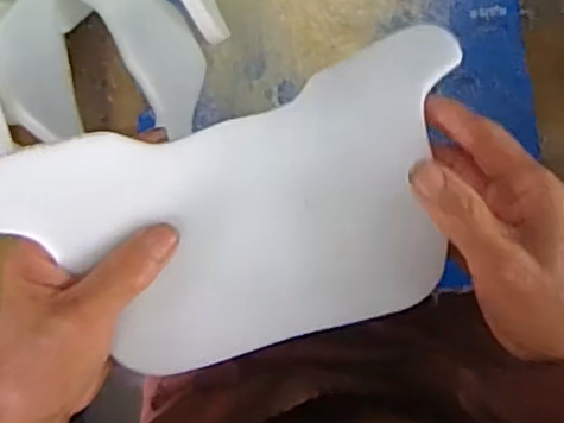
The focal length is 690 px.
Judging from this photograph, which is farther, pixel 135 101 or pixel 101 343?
pixel 135 101

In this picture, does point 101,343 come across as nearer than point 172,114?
Yes

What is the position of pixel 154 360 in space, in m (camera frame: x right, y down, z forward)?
(-0.064, 0.076, 0.355)

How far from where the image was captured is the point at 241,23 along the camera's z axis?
53.7 centimetres

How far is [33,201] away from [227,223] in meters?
0.092

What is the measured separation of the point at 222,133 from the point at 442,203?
0.114m

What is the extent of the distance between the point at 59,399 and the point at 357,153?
192mm

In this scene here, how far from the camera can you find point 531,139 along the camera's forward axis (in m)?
0.508

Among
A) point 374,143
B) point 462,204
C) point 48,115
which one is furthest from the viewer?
point 48,115

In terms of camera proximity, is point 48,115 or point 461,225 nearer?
point 461,225

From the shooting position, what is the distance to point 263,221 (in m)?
0.359

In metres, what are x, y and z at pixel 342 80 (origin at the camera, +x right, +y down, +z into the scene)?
(0.032, -0.070, 0.369)

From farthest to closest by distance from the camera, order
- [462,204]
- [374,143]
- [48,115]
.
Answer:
[48,115]
[374,143]
[462,204]

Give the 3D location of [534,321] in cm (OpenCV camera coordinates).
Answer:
(11.9, 5.2, 32.1)

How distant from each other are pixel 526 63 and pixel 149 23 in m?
0.281

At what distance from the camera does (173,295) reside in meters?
0.352

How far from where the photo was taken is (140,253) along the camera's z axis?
1.111 ft

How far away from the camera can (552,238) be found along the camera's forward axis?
12.64 inches

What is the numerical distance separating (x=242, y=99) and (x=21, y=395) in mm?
279

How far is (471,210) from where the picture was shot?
32.7cm

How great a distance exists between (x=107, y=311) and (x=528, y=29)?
37.8 centimetres

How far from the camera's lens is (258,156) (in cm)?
35.6

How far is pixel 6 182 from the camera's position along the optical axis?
1.024 ft
